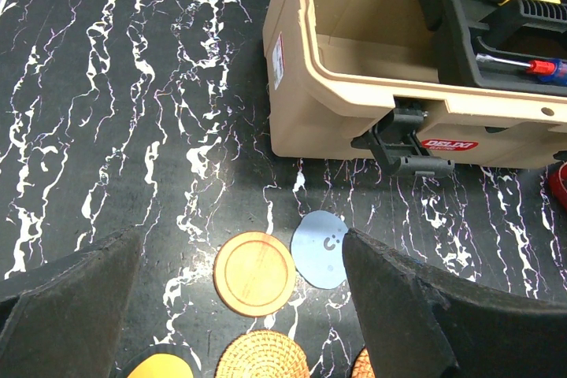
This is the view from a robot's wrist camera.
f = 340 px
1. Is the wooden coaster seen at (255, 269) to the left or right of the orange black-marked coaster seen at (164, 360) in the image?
right
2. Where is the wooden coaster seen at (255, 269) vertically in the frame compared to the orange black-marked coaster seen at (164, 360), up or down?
up
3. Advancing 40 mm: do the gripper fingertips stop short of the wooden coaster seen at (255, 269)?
yes
